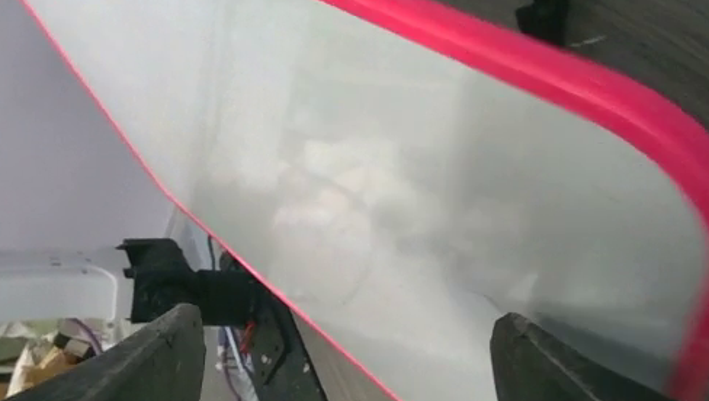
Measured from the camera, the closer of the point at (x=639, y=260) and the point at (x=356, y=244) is the point at (x=639, y=260).
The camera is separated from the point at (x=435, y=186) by 139 mm.
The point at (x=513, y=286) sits 135 mm from the camera.
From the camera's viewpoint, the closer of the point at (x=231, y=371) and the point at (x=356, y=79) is the point at (x=356, y=79).
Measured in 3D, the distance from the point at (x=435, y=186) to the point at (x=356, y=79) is 29 mm.
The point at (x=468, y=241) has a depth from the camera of 140 mm.
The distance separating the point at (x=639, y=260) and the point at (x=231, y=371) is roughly 698 mm.
